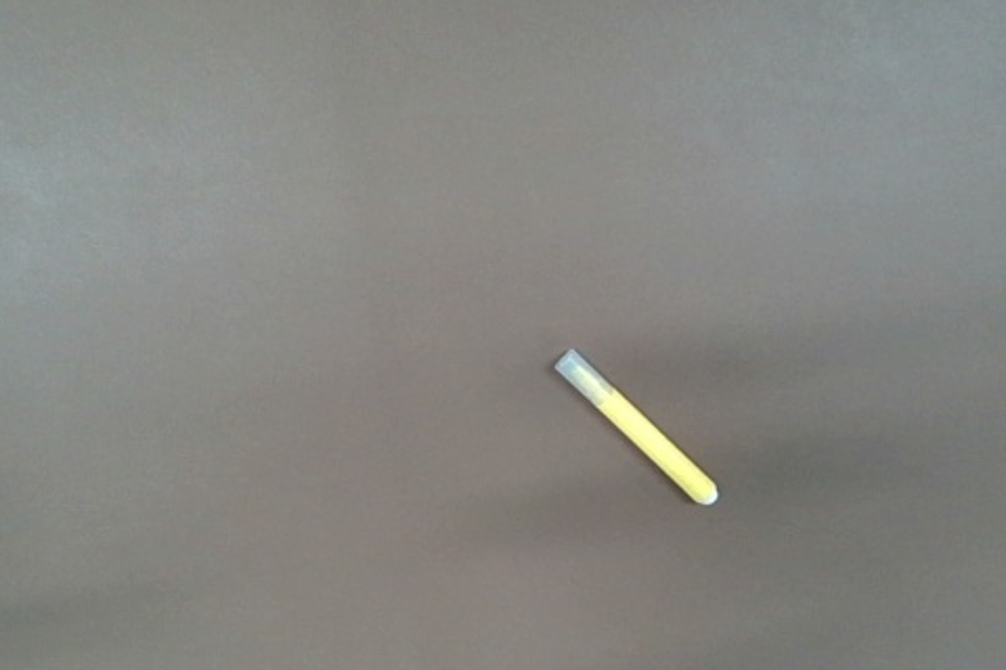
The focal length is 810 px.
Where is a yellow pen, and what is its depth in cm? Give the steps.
Position in the image: (633, 423)
Endpoints: (562, 355), (714, 502)
Span in pixels = √((714 - 562)² + (502 - 355)²) = 211 px
Physical span ≈ 13.7 cm
Distance = focal length × physical span / span in pixels = 810 × 13.7 / 211 = 52.6 cm
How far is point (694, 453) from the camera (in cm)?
51.2
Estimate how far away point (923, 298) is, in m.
0.503
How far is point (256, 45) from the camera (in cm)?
43.2
